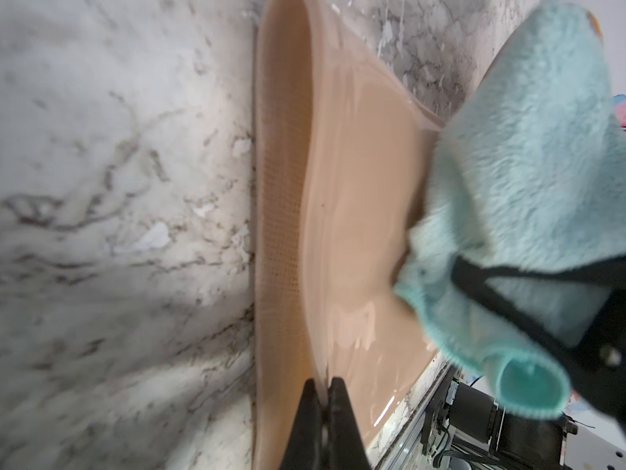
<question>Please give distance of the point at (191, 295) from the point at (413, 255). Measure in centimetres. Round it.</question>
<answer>11 centimeters</answer>
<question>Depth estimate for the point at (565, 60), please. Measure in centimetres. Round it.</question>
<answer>10 centimeters</answer>
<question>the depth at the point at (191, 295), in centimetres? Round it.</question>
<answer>7 centimeters</answer>
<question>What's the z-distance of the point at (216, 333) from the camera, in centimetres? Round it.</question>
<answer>8 centimeters</answer>
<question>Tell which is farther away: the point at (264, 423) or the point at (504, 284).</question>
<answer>the point at (504, 284)</answer>
